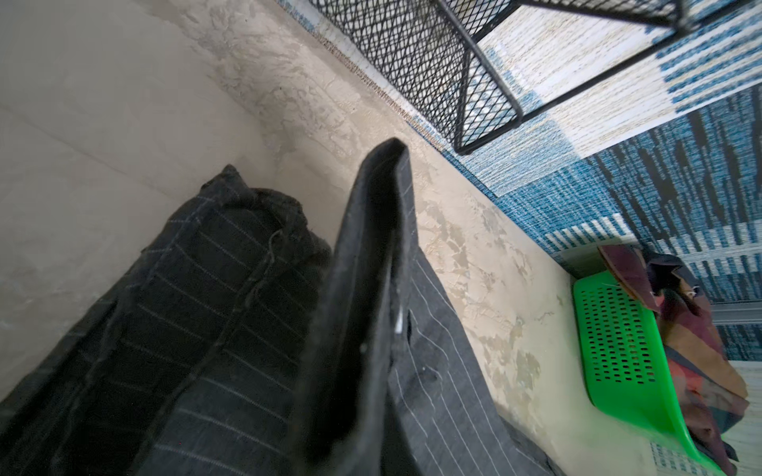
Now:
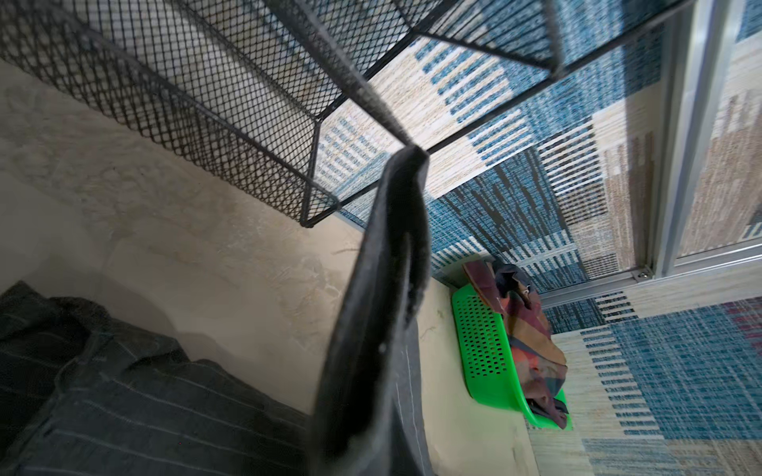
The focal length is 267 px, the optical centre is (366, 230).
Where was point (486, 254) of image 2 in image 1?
[632, 239]
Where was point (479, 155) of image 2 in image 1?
[669, 95]
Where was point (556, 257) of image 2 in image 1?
[746, 256]
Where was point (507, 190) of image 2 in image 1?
[698, 150]
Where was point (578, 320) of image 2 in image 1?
[759, 348]
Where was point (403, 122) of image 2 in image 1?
[569, 49]
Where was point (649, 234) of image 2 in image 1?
out of view
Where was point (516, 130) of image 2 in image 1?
[750, 53]
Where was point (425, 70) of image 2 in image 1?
out of view
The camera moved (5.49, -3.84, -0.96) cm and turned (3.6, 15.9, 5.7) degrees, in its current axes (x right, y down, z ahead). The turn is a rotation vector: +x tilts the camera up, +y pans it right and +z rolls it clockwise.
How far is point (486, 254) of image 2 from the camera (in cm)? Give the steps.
Same point in image 1: (632, 239)
Lens distortion: small
Without the rotation = (632, 239) rotated by (-3.6, -15.9, -5.7) degrees = (515, 234)
Shift in x = 515 - 486 = 29 px
Pixels from centre = 515 - 366 = 149 px
Depth = (focal length * move right - pixels from centre * move ahead) / shift = (267 * 5.49 - 149 * (-0.96)) / 29 = (1465.83 - (-143.04)) / 29 = 1608.87 / 29 = 55.5 cm
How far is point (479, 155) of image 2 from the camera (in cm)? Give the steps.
Same point in image 1: (669, 95)
Lens distortion: small, but non-square pixels can throw off triangulation
Depth by eye: about 35.3 cm
